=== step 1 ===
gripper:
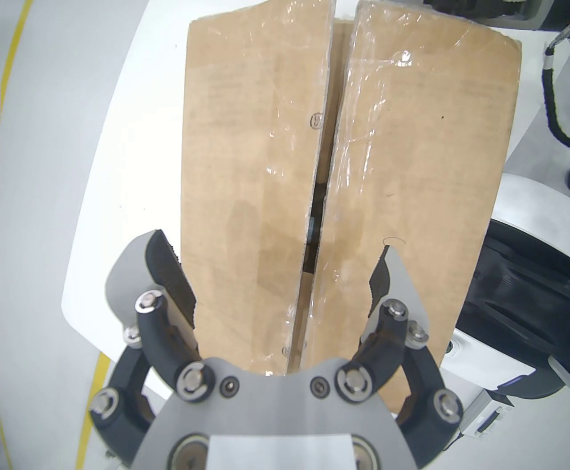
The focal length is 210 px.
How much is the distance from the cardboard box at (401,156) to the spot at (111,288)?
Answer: approximately 18.4 cm
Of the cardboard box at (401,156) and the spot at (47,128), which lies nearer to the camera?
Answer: the cardboard box at (401,156)
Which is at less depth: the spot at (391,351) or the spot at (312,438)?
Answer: the spot at (312,438)
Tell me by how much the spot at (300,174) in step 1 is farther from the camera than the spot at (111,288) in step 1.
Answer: approximately 7.5 cm
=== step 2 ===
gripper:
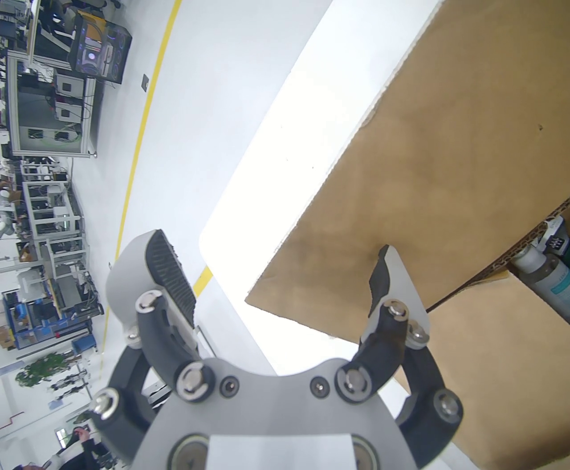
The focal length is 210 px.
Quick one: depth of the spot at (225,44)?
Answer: approximately 118.3 cm
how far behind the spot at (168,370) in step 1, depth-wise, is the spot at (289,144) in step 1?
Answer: approximately 9.2 cm
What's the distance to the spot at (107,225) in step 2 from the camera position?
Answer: approximately 280.4 cm
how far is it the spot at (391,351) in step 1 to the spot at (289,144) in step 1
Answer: approximately 13.9 cm
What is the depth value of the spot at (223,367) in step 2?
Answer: approximately 6.2 cm
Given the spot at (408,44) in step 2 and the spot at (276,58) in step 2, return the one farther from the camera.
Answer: the spot at (276,58) in step 2
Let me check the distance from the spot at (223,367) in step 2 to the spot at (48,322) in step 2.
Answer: approximately 562.6 cm
